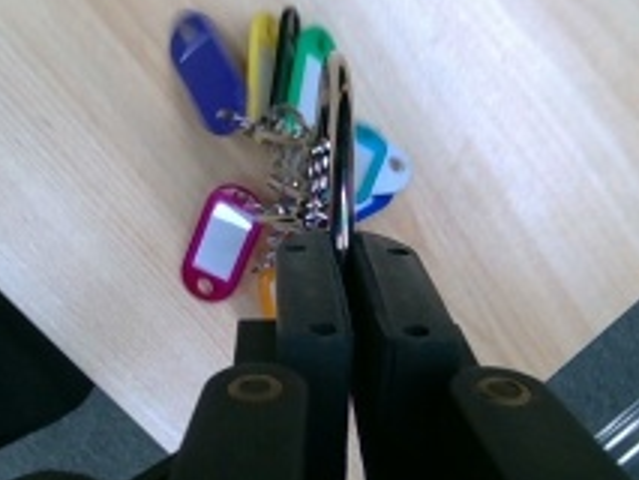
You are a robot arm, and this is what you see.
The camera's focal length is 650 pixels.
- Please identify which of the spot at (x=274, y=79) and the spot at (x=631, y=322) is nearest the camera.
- The spot at (x=274, y=79), I think.
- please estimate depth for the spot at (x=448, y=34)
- It's roughly 25.3 cm from the lens.
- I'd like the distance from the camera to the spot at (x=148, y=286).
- About 24.4 cm from the camera.
